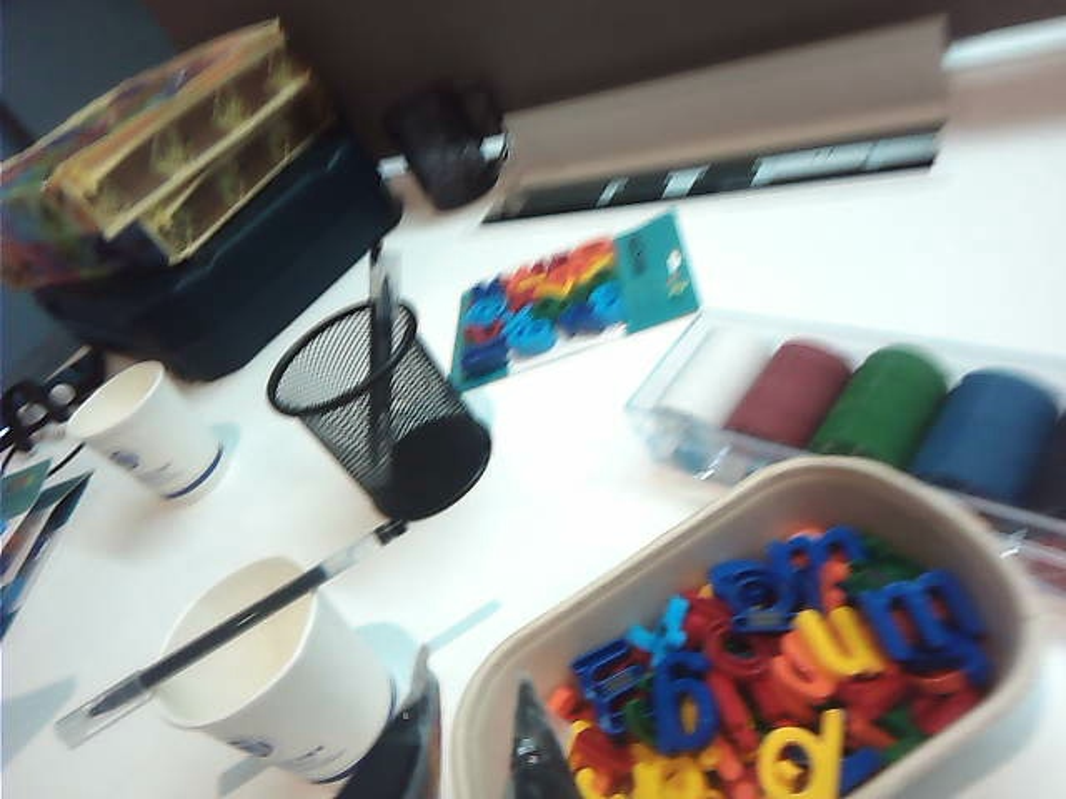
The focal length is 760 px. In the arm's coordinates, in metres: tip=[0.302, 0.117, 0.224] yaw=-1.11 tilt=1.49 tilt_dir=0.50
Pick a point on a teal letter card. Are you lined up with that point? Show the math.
Teal letter card: at (575, 292)
Spot straight below the gripper: below the image
Gap right in the image ≈ -0.045 m
Gap up in the image ≈ 0.400 m
Image right, in the arm's axes = (cos(yaw), sin(yaw)) = (cos(-1.11), sin(-1.11)) = (0.445, -0.896)
Image up, in the arm's axes = (-sin(yaw), cos(yaw)) = (0.896, 0.445)
Move = gap right * image right + gap up * image up = -0.045 * (0.445, -0.896) + 0.400 * (0.896, 0.445) = (0.338, 0.218) m
Goal = tip + move = (0.302, 0.117) + (0.338, 0.218) = (0.640, 0.335) m
Distance to move = sqrt(0.338^2 + 0.218^2) = 0.402 m
Lined up (within 0.02 m)? 0.402 >= 0.02, so no
